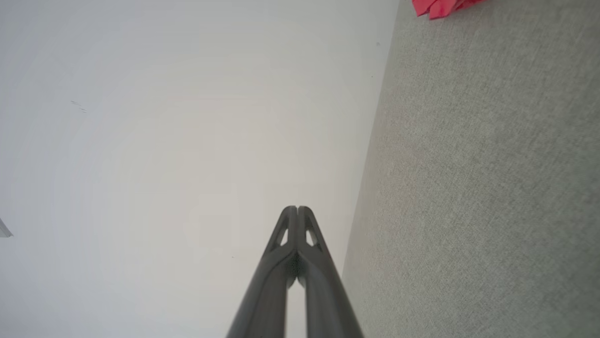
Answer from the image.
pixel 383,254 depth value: 30.9 cm.
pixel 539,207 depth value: 12.2 cm.
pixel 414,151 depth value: 24.0 cm.
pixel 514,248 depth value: 13.5 cm.
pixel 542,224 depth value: 12.0 cm.
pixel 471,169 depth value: 16.7 cm.
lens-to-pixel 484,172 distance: 15.6 cm.
